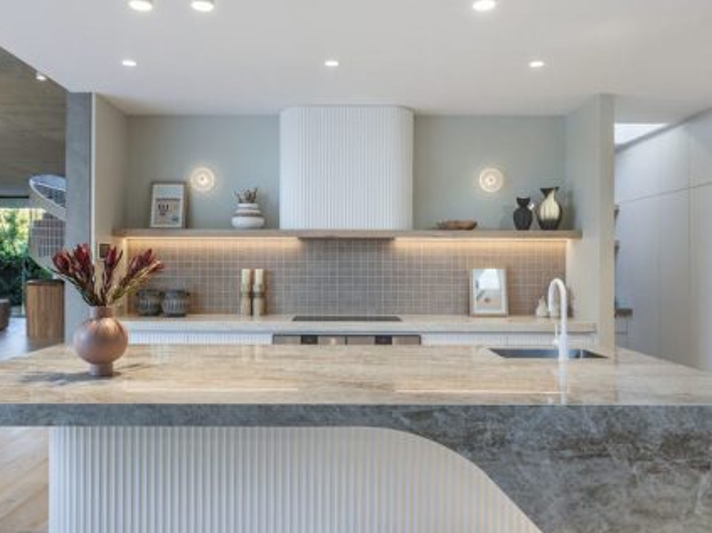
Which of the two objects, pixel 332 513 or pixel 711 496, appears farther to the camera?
pixel 332 513

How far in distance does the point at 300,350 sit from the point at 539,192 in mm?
2968

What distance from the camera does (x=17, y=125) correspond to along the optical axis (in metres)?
6.81

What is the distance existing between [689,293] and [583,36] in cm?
271

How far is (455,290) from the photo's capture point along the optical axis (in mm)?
4922

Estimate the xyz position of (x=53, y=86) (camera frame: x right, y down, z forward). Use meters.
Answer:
(-2.55, -1.51, 5.30)

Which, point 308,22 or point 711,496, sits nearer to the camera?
point 711,496

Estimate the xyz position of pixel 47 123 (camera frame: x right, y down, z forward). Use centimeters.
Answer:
(-330, -153, 675)

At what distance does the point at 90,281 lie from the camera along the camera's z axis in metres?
2.08

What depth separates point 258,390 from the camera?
183 cm

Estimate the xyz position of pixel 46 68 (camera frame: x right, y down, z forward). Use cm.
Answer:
(-186, -119, 378)

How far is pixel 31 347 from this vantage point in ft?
30.2

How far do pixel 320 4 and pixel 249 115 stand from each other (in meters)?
2.14

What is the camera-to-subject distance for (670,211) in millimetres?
5421

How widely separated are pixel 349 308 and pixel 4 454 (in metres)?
2.54

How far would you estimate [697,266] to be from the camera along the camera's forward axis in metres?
5.01

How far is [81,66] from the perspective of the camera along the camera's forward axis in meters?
3.76

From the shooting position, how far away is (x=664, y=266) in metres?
5.49

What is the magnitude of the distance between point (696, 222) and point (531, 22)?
2.78 metres

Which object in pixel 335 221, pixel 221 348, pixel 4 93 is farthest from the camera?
pixel 4 93

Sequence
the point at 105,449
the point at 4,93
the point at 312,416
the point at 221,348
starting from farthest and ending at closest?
1. the point at 4,93
2. the point at 221,348
3. the point at 105,449
4. the point at 312,416

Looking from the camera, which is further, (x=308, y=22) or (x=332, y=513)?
(x=308, y=22)

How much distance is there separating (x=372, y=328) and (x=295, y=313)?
803 millimetres
